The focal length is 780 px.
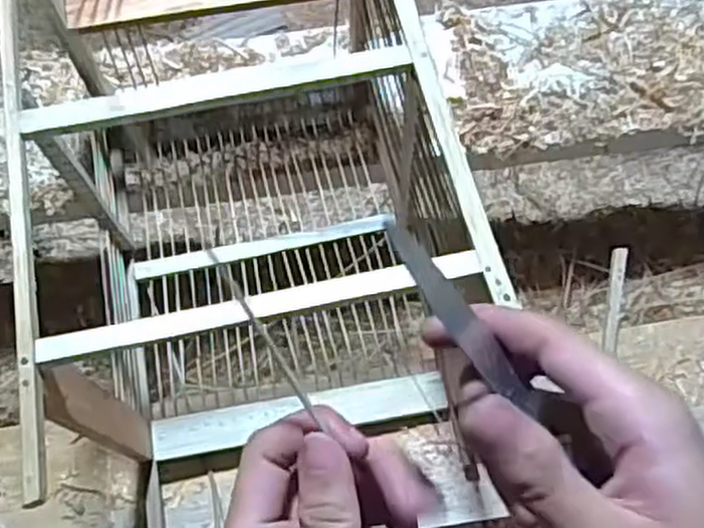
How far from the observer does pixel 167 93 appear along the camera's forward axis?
1.319 feet

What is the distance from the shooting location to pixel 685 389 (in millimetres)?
552

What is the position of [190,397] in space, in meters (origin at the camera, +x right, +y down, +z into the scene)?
(-0.115, 0.093, 0.545)

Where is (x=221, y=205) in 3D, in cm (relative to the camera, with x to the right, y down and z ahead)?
(-10.4, -4.7, 60.5)

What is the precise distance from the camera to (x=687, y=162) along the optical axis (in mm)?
1067

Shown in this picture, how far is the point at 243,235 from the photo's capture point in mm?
590

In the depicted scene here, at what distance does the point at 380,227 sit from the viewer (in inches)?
22.98

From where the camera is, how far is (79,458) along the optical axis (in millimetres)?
540

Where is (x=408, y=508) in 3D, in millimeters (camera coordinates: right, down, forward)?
(18, 81, 264)

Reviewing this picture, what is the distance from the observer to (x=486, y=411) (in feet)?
0.77

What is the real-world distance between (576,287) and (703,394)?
0.26 m

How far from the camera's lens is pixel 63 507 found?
20.77 inches

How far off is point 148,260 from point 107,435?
0.616ft

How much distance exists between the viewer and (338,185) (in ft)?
1.99
